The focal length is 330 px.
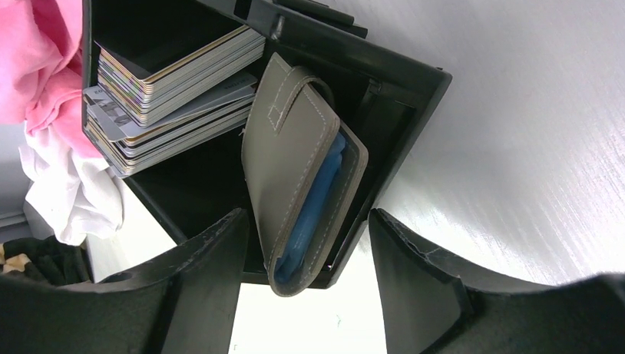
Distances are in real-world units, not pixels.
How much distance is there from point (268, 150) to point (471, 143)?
92 mm

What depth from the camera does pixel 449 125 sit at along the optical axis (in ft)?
0.493

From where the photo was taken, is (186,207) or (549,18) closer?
(549,18)

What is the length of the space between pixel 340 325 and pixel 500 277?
163 millimetres

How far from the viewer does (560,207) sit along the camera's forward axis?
0.131 metres

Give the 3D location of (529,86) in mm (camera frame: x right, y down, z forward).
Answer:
(85, -35, 129)

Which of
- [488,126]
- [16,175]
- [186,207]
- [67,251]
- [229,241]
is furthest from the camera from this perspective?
[16,175]

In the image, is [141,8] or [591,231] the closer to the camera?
[591,231]

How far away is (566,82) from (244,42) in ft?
0.503

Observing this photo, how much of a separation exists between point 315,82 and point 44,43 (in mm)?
221

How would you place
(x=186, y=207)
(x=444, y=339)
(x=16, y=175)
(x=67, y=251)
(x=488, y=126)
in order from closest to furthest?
(x=444, y=339), (x=488, y=126), (x=186, y=207), (x=67, y=251), (x=16, y=175)

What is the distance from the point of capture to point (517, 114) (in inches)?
5.26

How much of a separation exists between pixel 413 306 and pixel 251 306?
21.5cm

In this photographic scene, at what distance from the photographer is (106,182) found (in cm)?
35.7

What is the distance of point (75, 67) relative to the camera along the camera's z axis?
0.919 ft

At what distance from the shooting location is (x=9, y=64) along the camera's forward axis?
233 millimetres

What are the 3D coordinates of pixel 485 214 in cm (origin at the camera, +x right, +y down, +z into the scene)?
(7.8, 1.7, 14.9)

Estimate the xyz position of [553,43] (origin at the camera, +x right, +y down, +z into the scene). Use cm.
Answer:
(8.9, -4.9, 12.2)

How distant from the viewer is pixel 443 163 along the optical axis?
0.155 meters

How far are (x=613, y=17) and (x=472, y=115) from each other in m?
0.053

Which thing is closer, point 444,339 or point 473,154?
point 444,339

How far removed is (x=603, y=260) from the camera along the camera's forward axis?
127 mm

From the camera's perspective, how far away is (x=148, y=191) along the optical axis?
177 millimetres
